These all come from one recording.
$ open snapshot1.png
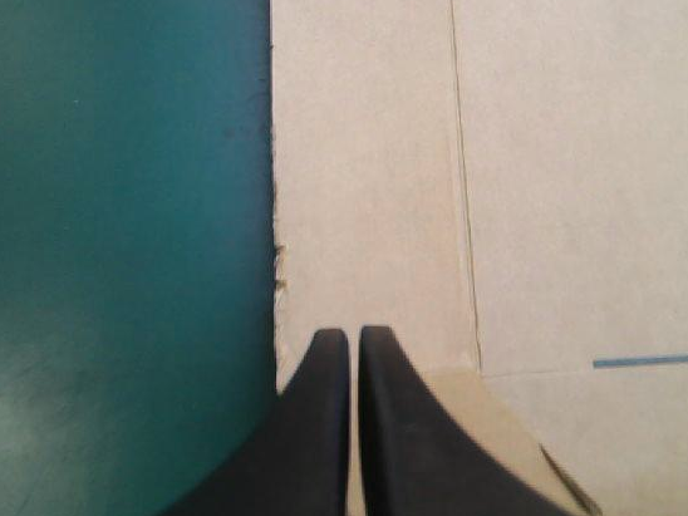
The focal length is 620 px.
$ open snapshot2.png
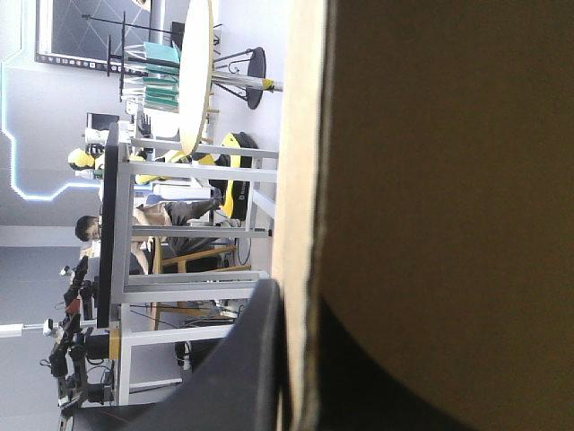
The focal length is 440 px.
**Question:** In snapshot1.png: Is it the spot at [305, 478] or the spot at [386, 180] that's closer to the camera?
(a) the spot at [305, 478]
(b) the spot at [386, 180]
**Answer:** (a) the spot at [305, 478]

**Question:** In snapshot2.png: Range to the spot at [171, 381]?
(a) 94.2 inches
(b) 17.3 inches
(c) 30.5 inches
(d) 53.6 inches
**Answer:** (a) 94.2 inches

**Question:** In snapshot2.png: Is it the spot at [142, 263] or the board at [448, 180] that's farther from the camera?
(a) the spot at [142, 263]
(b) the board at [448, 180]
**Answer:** (a) the spot at [142, 263]

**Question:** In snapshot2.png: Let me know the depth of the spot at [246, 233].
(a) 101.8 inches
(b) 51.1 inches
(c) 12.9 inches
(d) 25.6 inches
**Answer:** (a) 101.8 inches

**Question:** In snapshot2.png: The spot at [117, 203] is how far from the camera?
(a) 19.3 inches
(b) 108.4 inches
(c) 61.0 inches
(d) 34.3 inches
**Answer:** (c) 61.0 inches

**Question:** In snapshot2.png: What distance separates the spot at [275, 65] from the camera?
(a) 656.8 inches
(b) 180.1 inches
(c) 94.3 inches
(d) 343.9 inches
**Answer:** (c) 94.3 inches

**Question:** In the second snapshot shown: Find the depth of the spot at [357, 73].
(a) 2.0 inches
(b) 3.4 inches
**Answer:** (b) 3.4 inches

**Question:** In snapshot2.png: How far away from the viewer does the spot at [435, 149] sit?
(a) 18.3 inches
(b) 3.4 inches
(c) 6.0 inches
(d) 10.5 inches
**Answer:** (b) 3.4 inches

